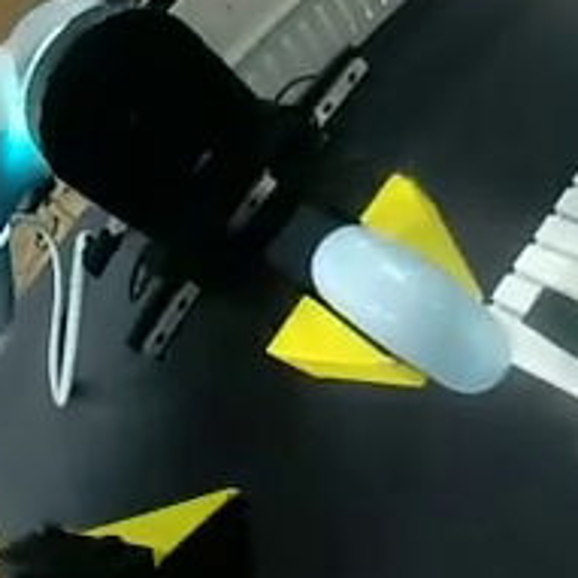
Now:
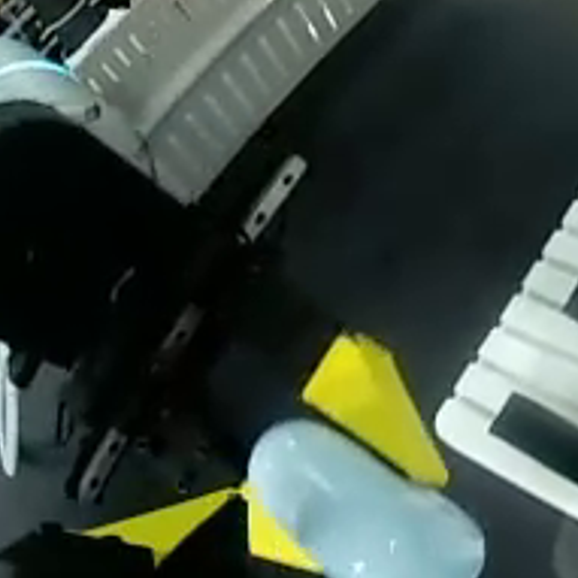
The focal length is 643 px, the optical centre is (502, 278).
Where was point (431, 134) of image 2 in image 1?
[473, 88]
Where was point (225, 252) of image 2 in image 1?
[296, 129]
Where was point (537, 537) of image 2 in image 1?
[564, 429]
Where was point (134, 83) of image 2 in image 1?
hidden
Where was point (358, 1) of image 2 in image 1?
out of view
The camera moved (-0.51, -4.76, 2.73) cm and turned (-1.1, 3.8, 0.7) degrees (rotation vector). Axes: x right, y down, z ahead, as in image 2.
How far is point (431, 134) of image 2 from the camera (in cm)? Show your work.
In image 1: (473, 88)
Lens distortion: too large to triangulate
Depth: about 39.0 cm
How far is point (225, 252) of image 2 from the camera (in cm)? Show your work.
In image 1: (296, 129)
Lens distortion: too large to triangulate
Depth: about 17.6 cm
